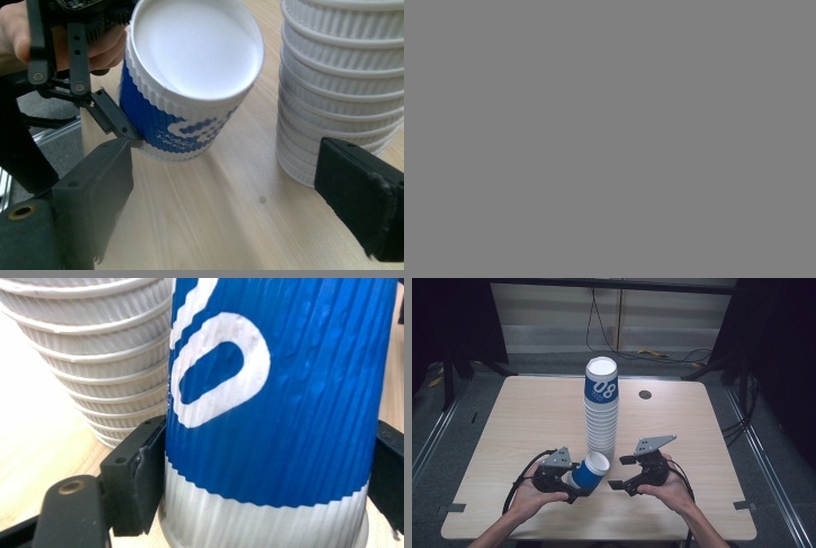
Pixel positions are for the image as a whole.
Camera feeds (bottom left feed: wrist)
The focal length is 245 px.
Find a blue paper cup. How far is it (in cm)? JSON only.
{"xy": [274, 390], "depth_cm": 5.1}
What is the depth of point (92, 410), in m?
0.139
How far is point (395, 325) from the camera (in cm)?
33.5
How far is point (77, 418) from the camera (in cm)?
19.1
